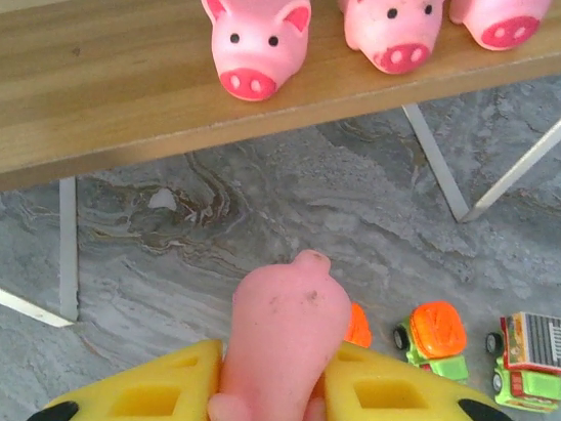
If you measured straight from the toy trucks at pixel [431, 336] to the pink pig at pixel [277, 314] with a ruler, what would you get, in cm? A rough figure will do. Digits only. 18
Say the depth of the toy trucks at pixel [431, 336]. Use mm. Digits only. 224
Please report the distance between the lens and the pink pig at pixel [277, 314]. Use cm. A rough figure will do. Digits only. 8
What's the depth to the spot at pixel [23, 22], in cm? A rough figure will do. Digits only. 15
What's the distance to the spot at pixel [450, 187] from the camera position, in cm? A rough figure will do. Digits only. 30
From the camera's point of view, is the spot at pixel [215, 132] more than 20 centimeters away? No.
